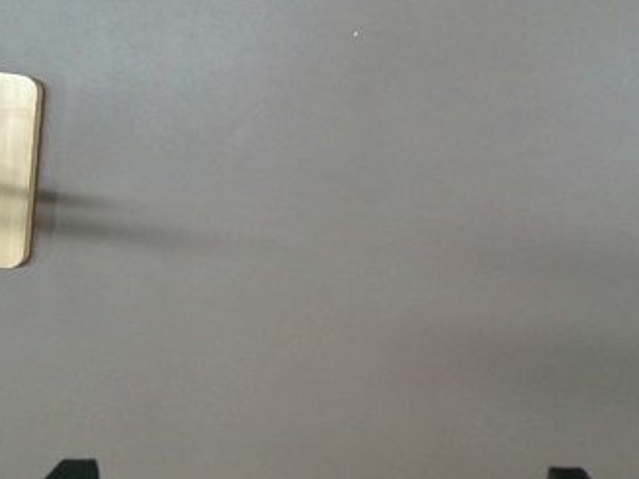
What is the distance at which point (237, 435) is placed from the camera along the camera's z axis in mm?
679

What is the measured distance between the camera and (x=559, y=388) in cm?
66.4

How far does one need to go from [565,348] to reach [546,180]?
151 millimetres

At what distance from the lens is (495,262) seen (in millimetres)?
650

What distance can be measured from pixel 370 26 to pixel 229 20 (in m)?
0.116

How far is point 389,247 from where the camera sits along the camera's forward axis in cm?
65.1

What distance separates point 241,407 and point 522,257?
0.279 meters

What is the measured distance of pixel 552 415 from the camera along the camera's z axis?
0.668 meters

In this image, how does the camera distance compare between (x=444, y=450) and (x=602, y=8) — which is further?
(x=444, y=450)

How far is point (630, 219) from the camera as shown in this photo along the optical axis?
0.642m

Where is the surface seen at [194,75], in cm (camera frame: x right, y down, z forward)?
(-10.3, -13.7, 63.6)

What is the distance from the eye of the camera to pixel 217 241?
0.655 meters

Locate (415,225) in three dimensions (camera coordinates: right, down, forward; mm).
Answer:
(83, -12, 648)

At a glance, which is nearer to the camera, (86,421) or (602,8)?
(602,8)

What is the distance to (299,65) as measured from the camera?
0.632 m

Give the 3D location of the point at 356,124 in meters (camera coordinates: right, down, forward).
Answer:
(0.032, -0.097, 0.637)

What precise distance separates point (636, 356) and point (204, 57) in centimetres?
45.6

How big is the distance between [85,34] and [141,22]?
4.8cm

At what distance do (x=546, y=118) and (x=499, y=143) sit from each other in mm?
45

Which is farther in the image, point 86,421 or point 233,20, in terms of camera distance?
point 86,421

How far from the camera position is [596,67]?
624mm
